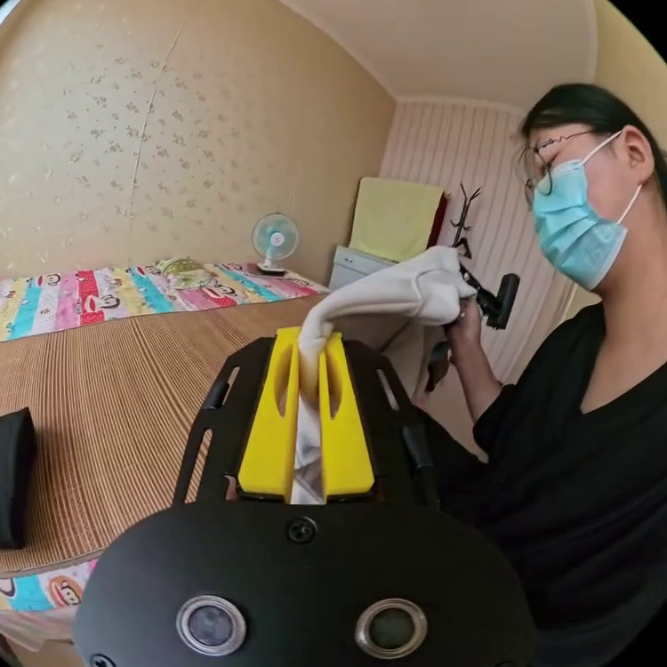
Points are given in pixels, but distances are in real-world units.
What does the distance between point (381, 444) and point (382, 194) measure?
2877 mm

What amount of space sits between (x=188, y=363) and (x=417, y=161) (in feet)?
10.236

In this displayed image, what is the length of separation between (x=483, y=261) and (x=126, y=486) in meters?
3.004

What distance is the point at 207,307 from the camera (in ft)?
3.510

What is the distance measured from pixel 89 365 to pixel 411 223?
2659 mm

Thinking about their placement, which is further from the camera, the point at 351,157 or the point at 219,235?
the point at 351,157

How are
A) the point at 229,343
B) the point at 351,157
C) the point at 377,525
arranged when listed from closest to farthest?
the point at 377,525 → the point at 229,343 → the point at 351,157

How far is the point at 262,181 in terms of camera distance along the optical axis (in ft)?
5.786

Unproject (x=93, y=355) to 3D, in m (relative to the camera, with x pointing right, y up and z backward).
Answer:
(-0.695, -0.062, -0.520)

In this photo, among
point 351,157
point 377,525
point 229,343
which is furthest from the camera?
point 351,157

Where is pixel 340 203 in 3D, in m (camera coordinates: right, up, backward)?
(0.088, 1.405, -2.510)

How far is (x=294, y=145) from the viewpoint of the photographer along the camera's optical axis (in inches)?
71.12

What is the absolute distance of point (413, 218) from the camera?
2.323 m

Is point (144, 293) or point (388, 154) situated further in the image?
point (388, 154)

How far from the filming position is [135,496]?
268mm

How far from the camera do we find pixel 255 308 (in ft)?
3.890

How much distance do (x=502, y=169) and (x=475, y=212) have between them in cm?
61.6

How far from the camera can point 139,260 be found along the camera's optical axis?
51.51 inches

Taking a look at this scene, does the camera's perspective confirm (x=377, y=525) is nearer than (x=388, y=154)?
Yes

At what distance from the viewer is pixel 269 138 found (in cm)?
161.6

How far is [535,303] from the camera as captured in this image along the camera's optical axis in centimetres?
214.1

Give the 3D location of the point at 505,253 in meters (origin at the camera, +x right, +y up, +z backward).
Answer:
(1.806, 0.823, -2.212)

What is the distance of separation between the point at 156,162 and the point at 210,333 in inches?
51.10
